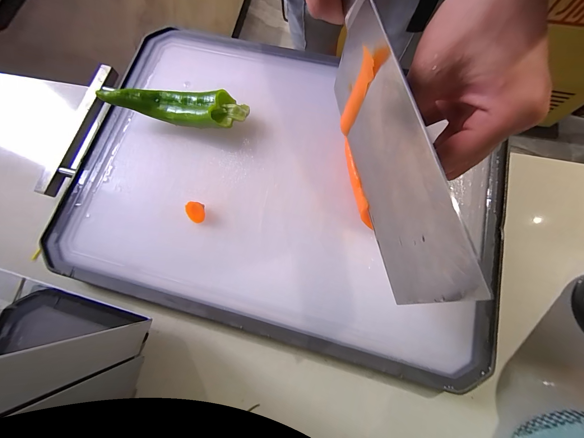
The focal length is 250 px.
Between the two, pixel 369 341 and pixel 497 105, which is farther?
pixel 369 341

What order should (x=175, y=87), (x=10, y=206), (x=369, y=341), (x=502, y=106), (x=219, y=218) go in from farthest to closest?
1. (x=10, y=206)
2. (x=175, y=87)
3. (x=219, y=218)
4. (x=369, y=341)
5. (x=502, y=106)

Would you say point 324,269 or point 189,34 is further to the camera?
point 189,34

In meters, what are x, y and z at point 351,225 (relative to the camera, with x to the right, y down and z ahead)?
(0.050, 0.005, 0.212)

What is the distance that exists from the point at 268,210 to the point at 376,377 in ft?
0.531

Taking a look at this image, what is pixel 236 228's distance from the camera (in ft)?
0.707

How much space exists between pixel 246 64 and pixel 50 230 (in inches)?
9.47

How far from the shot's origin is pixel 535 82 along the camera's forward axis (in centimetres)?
13.1

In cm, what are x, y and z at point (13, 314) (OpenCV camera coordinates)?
(-22.7, 7.8, 20.5)

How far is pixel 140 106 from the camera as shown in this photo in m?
0.223

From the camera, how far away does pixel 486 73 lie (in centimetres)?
13.9

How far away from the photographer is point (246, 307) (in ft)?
0.652

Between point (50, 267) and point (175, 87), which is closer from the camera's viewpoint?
point (50, 267)

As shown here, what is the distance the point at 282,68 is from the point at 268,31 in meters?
1.442

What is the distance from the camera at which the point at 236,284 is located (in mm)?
204

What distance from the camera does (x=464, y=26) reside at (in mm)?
136

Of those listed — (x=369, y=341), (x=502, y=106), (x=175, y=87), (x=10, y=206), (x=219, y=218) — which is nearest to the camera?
(x=502, y=106)

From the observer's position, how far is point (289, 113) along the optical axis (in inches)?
9.48

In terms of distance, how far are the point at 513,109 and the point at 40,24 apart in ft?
2.349

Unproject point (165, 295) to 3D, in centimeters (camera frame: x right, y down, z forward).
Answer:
(-10.3, 6.2, 20.4)

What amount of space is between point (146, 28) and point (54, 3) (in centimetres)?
23.7

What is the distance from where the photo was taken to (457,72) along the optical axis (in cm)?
14.5
